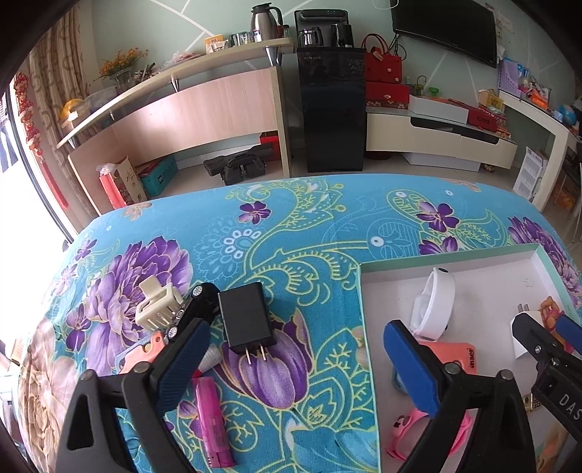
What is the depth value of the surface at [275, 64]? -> Roughly 60.5 cm.
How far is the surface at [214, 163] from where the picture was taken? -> Roughly 111.3 cm.
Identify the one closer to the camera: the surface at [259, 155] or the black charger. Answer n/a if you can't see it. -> The black charger.
